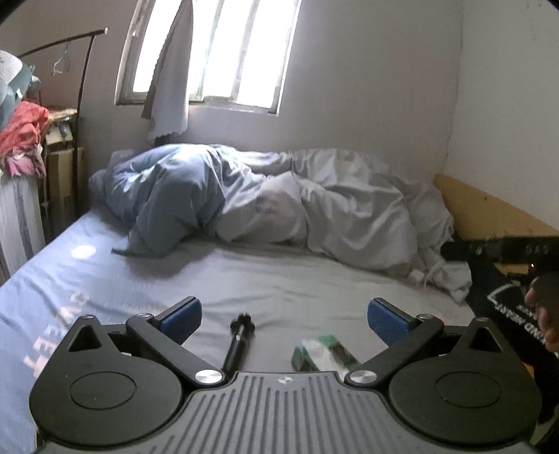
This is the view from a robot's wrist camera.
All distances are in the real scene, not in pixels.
How far are the spot at pixel column 207, row 102 and the spot at pixel column 481, row 233 from each other?
roughly 1532 mm
Checking: how far is the spot at pixel column 148, row 107 from my camera right now?
roughly 991 mm
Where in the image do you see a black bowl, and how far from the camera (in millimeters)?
not visible
The green packet or the spot at pixel column 330, row 322, farther from camera?
the spot at pixel column 330, row 322
